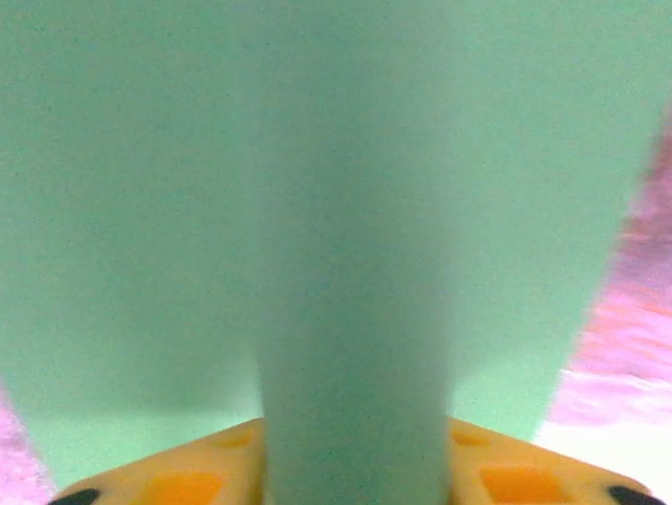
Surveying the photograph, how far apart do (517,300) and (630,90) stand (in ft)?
0.15

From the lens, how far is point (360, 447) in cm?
6.8

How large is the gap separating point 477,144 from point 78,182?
0.07 m

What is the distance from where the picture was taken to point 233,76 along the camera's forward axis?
77 mm

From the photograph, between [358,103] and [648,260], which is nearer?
[358,103]

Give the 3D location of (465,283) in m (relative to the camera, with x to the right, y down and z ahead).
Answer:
(0.026, 0.006, 0.094)

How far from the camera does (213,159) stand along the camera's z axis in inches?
3.24

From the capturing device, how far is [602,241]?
10.0cm

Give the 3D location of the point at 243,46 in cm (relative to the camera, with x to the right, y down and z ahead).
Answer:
(-1.4, -3.2, 7.4)

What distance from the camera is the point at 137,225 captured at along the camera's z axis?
0.09m

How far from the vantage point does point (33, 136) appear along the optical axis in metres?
0.08

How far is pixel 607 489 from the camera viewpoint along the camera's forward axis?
6.0cm

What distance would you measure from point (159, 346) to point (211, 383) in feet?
0.04

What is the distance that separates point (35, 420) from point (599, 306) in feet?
0.41

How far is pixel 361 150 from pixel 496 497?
56 millimetres

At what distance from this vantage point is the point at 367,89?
7.4cm

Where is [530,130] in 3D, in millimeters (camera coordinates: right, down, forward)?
(36, -22, 87)

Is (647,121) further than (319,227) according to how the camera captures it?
Yes

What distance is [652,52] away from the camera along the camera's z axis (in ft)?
0.29

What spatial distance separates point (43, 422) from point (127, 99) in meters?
0.07

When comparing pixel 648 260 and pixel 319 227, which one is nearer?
pixel 319 227
